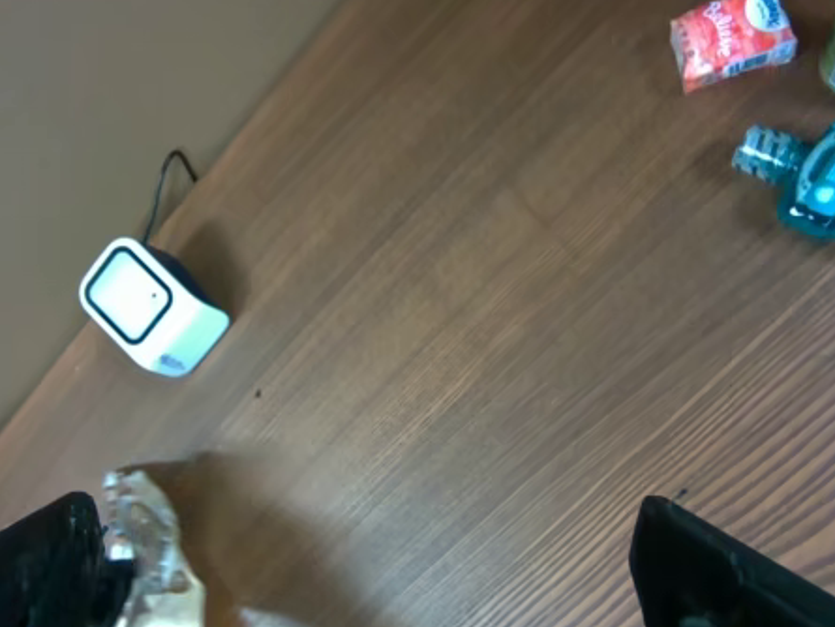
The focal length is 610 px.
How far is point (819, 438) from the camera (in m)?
0.394
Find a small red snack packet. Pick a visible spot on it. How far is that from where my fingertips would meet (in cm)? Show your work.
Where the fingertips would meet: at (364, 524), depth ≈ 9.5 cm
Small red snack packet: at (732, 36), depth ≈ 44.0 cm
Ahead = object depth − fingertip depth = 44.0 − 9.5 = 34.5 cm
Right of the fingertips ≈ 26.8 cm
Down from the fingertips ≈ -22.7 cm
Straight-line distance = √(ahead² + right² + down²) = √(34.5² + 26.8² + (-22.7)²) = 49.2 cm
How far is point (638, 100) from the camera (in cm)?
49.1
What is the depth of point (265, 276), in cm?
62.1
